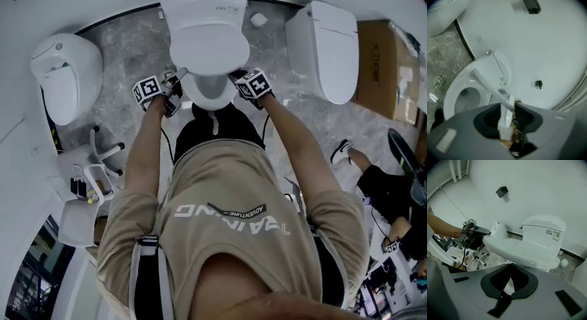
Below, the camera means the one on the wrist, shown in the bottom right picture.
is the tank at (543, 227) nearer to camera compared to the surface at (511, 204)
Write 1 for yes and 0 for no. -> 1
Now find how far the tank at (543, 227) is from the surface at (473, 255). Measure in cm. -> 127.8 cm.
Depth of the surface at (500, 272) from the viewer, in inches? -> 2.7 in.
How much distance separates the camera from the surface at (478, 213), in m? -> 1.306 m.
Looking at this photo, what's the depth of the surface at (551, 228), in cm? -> 24.1 cm.
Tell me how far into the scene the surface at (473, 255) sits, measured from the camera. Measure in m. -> 0.906 m.
